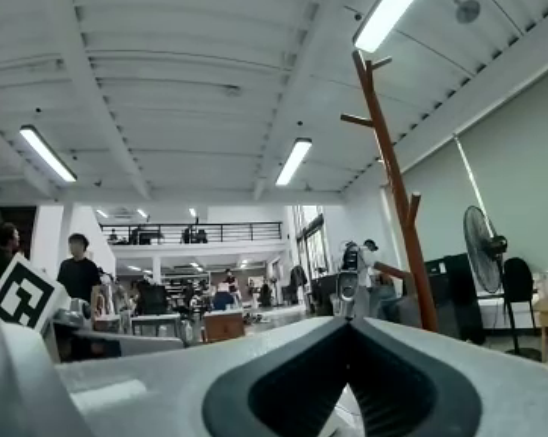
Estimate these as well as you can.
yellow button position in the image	No yellow button in view.
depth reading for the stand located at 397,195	0.44 metres.
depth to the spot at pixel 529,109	1.24 metres.
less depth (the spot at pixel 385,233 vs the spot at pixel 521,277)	The spot at pixel 521,277.
